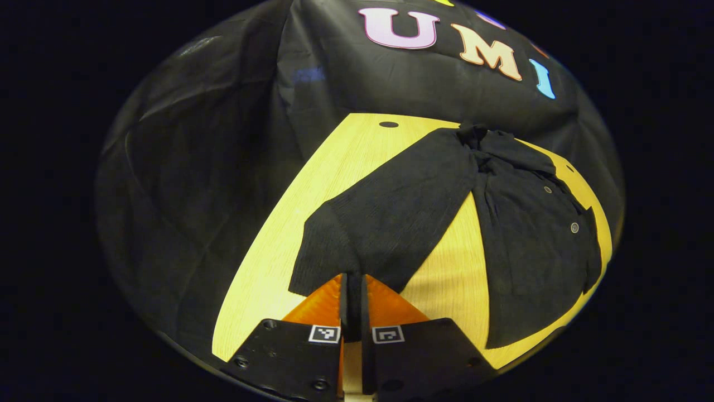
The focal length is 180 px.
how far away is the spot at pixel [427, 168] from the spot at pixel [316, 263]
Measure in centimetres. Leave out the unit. 21.6
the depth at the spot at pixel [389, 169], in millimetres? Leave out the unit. 251
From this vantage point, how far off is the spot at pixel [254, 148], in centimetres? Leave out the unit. 46.6
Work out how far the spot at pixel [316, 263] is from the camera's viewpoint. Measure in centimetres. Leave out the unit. 14.8
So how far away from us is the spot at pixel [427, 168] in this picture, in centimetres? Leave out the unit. 25.1
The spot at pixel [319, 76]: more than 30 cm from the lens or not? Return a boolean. True
